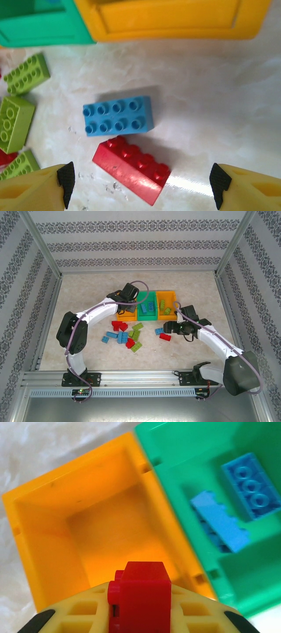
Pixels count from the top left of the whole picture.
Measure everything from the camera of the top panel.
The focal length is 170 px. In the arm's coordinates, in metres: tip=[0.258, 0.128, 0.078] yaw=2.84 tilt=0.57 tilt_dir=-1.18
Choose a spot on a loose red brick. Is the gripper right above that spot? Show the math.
Loose red brick: at (131, 169)
Where the gripper would land: (170, 144)
Error right in the image ≈ -0.025 m
Error up in the image ≈ -0.016 m
Image right, in the arm's axes = (cos(yaw), sin(yaw)) = (cos(2.84), sin(2.84)) = (-0.955, 0.297)
Image up, in the arm's axes = (-sin(yaw), cos(yaw)) = (-0.297, -0.955)
Move = error right × image right + error up × image up = -0.025 × (-0.955, 0.297) + (-0.016) × (-0.297, -0.955) = (0.029, 0.008) m
New position = tip + move = (0.258, 0.128) + (0.029, 0.008) = (0.287, 0.136) m
Distance to move = √(0.029² + 0.008²) = 0.030 m
Lined up (within 0.02 m)? 0.030 ≥ 0.02, so no
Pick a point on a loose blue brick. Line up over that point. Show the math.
Loose blue brick: at (118, 116)
Where the gripper would land: (170, 144)
Error right in the image ≈ -0.043 m
Error up in the image ≈ 0.026 m
Image right, in the arm's axes = (cos(yaw), sin(yaw)) = (cos(2.84), sin(2.84)) = (-0.955, 0.297)
Image up, in the arm's axes = (-sin(yaw), cos(yaw)) = (-0.297, -0.955)
Move = error right × image right + error up × image up = -0.043 × (-0.955, 0.297) + 0.026 × (-0.297, -0.955) = (0.033, -0.038) m
New position = tip + move = (0.258, 0.128) + (0.033, -0.038) = (0.291, 0.090) m
Distance to move = √(0.033² + (-0.038)²) = 0.050 m
Lined up before the move (within 0.02 m)? 0.050 ≥ 0.02, so no
